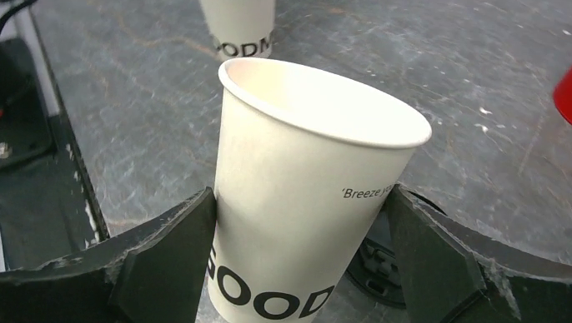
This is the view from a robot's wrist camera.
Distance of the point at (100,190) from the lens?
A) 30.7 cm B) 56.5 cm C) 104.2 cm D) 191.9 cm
A) 30.7 cm
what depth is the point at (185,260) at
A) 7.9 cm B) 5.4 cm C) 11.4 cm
C) 11.4 cm
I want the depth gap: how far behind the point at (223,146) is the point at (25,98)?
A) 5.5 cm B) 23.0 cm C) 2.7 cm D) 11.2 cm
B) 23.0 cm
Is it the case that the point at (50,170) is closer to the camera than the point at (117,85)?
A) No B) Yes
B) Yes
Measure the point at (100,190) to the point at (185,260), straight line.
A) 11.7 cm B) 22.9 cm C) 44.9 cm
B) 22.9 cm
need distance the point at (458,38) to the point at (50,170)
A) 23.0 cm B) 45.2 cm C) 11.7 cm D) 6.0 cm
B) 45.2 cm
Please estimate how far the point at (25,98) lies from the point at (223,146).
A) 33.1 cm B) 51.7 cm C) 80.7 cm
A) 33.1 cm
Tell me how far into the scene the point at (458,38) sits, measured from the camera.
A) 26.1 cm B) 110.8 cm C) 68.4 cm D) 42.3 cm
D) 42.3 cm
